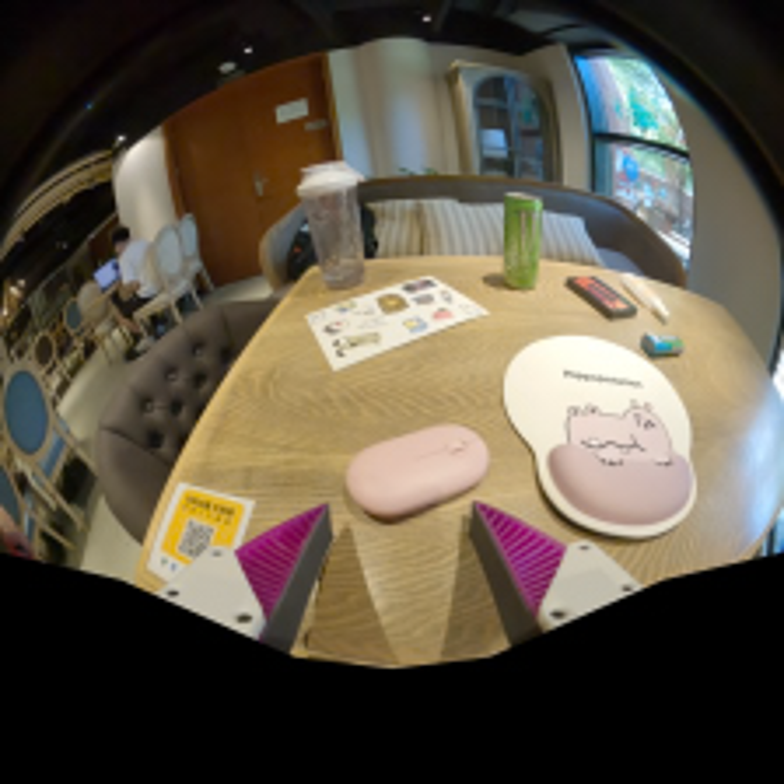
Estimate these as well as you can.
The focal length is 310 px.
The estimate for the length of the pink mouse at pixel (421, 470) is 10.4 centimeters.
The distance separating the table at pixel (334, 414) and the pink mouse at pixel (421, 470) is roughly 11.1 centimeters.
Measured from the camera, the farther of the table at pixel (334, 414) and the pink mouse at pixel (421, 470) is the table.
